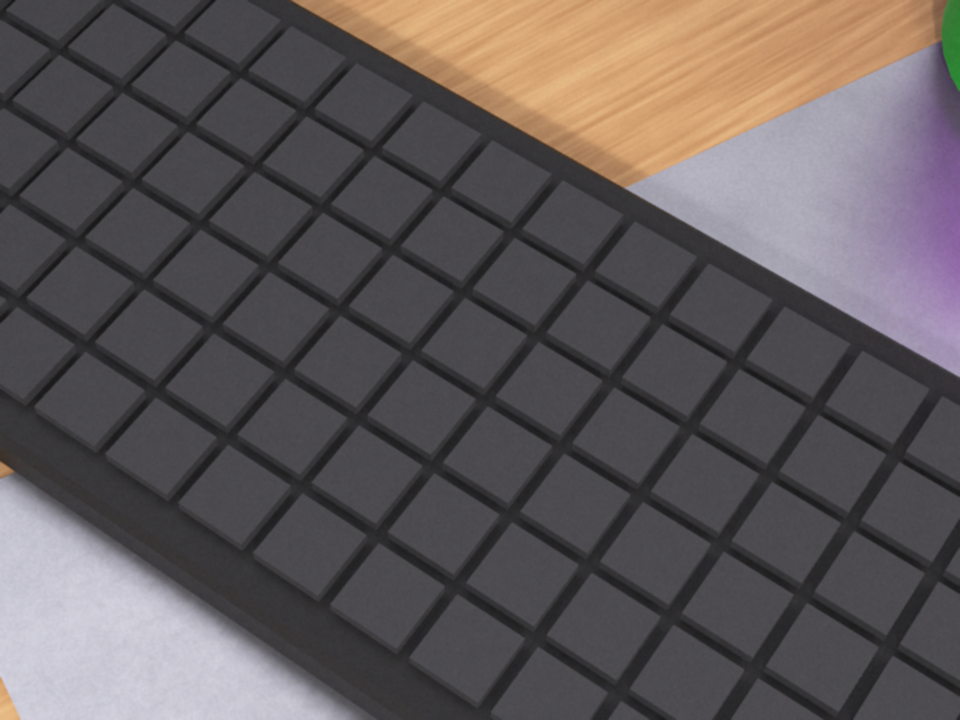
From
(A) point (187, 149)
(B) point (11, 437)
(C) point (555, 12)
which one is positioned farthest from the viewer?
(C) point (555, 12)

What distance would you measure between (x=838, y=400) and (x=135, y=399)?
146 millimetres

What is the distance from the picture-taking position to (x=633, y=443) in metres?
0.39

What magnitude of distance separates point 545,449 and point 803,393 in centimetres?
5.6

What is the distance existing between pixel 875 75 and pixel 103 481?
21.0 cm

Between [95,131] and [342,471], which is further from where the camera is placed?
[95,131]

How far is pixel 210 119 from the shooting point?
0.43 m

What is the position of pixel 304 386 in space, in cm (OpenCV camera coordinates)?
(-3.7, 0.6, 39.5)

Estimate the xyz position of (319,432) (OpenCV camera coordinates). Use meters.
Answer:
(-0.033, 0.015, 0.386)

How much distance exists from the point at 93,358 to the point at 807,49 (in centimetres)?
19.1

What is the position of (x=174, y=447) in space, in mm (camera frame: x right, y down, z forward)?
(-62, 18, 384)

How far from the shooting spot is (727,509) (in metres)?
0.38

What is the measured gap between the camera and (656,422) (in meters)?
0.39

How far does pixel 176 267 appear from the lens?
406 millimetres

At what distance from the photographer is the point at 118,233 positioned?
0.41m

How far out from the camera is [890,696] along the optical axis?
0.36 m

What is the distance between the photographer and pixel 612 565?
372 millimetres

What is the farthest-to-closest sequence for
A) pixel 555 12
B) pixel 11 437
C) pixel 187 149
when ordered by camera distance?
pixel 555 12
pixel 187 149
pixel 11 437

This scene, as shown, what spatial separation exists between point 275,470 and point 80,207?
78mm

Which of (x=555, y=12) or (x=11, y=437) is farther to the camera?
(x=555, y=12)

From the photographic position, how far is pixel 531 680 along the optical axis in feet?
1.18

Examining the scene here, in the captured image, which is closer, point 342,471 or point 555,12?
point 342,471

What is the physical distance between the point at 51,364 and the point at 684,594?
139 mm
